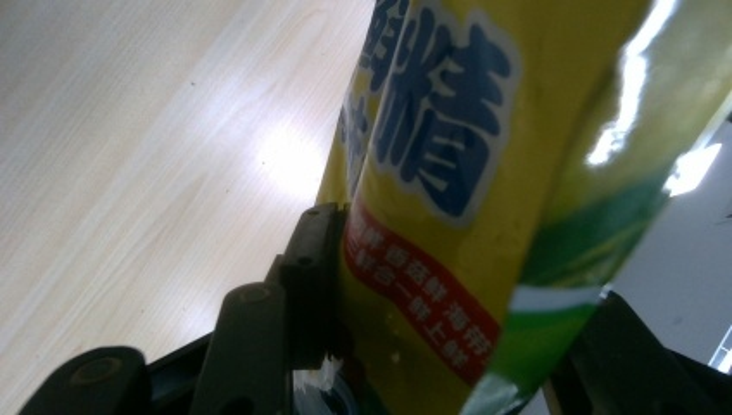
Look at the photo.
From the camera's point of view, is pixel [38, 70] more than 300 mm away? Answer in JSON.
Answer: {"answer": false}
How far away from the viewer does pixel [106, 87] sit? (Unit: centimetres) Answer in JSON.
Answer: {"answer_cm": 18.3}
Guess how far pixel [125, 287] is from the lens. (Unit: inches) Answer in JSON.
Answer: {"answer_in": 11.0}
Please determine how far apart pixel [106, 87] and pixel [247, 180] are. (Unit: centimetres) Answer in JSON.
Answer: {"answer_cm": 16.6}
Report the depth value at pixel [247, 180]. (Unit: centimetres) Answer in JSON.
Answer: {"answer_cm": 34.4}
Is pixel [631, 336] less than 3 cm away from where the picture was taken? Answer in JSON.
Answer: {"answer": false}
